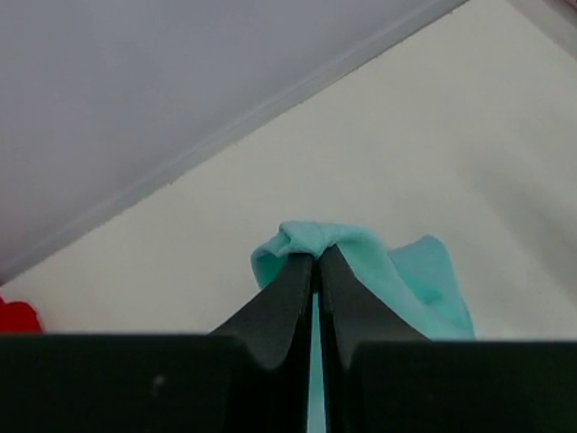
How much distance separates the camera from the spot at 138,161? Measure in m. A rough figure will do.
I'd say 0.63 m.
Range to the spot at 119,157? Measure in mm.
Looks like 609 mm.
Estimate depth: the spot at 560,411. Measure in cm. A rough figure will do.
About 3 cm.
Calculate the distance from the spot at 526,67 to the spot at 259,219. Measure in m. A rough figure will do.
0.41 m
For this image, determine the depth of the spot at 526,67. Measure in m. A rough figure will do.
0.65 m or so.
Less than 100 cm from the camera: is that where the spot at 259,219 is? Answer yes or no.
Yes.
